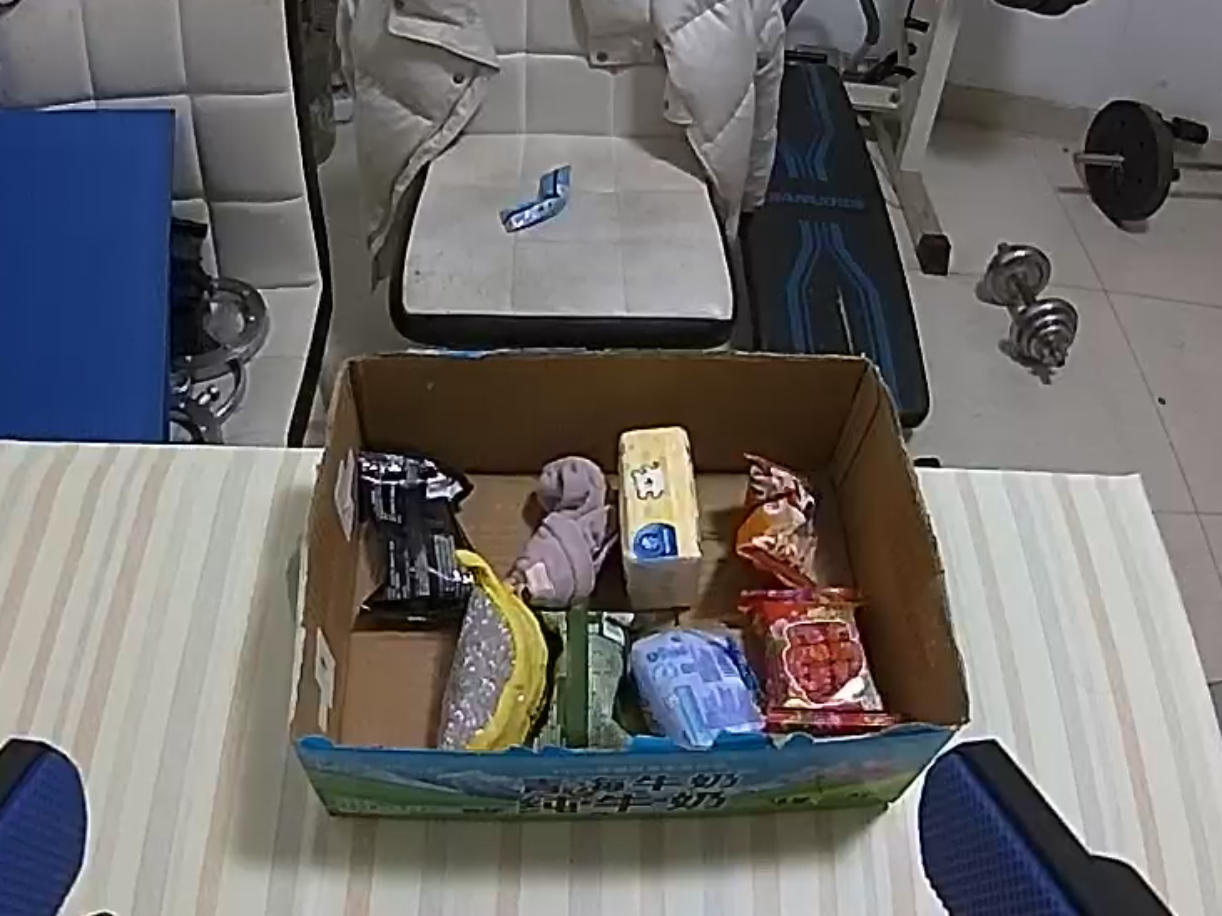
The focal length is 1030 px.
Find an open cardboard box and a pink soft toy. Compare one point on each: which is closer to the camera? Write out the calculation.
Open cardboard box: pixel (910, 535), depth ≈ 54.3 cm
Pink soft toy: pixel (567, 527), depth ≈ 60.8 cm
Comparison: 54.3 < 60.8
Closer: open cardboard box
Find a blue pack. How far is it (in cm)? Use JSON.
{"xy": [701, 686], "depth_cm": 54.3}
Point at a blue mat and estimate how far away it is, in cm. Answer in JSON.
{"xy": [40, 268], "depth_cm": 101.9}
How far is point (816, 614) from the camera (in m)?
0.572
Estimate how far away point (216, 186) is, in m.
1.160
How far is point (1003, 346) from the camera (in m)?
1.774
